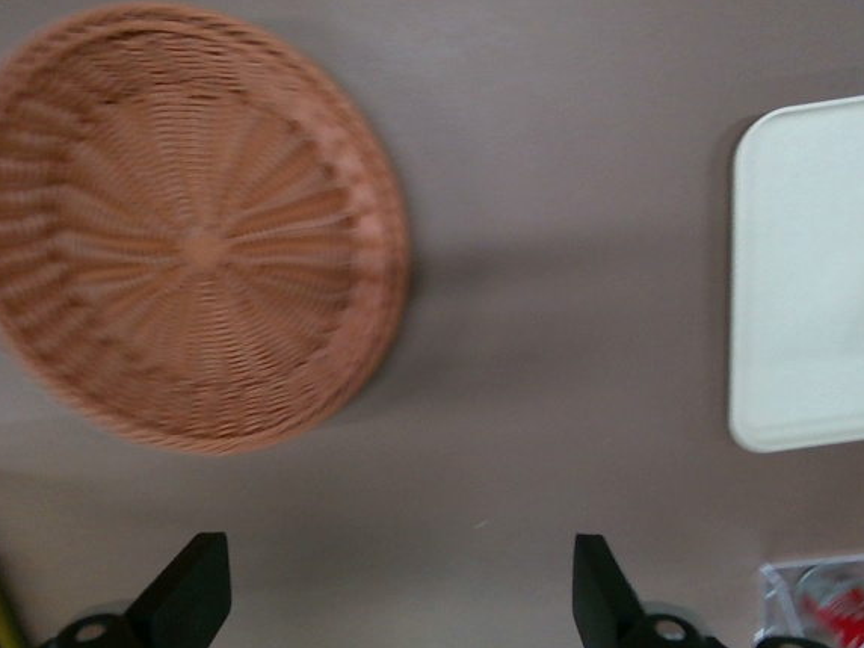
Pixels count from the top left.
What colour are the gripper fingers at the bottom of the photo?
The gripper fingers are black.
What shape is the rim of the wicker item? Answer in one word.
Round
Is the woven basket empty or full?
Empty
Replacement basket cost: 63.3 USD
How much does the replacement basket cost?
63.3 USD
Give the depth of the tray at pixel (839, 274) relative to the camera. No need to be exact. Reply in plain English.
The image puts the tray at pixel (839, 274) at a depth of 44 cm.
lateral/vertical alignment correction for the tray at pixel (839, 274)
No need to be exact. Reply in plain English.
For a straight-on approach to the tray at pixel (839, 274), shift the end effector 31 cm to the right and 7 cm up.
